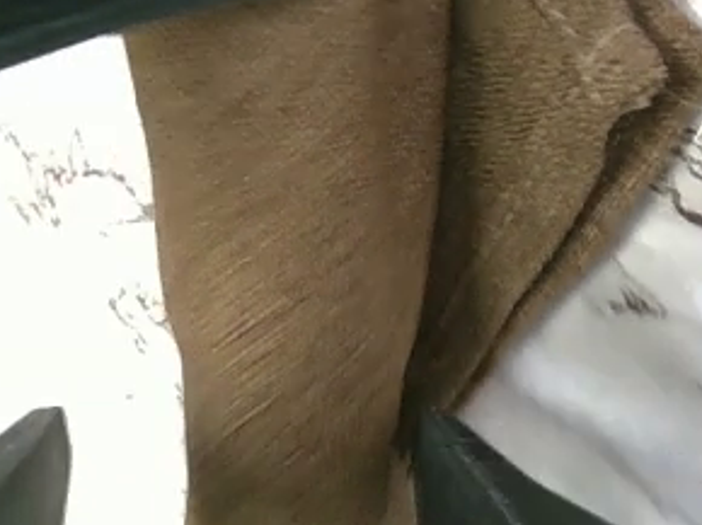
Input: In the actual world, the surface at (236, 332) is how far from the surface at (202, 422)?
Output: The distance is about 1.7cm.
Input: Need depth of the surface at (54, 371) from the camera.
Output: Depth: 24.2cm.
Input: Quick sanity check: the surface at (122, 322) more than 32cm out from the camera? (Y/N)
Output: N.
Input: Check whether the distance from the camera to the surface at (415, 221) is below 20cm. (Y/N)
Output: Y.
Input: What depth does the camera see the surface at (144, 448) at?
Output: Roughly 22.5cm from the viewpoint.
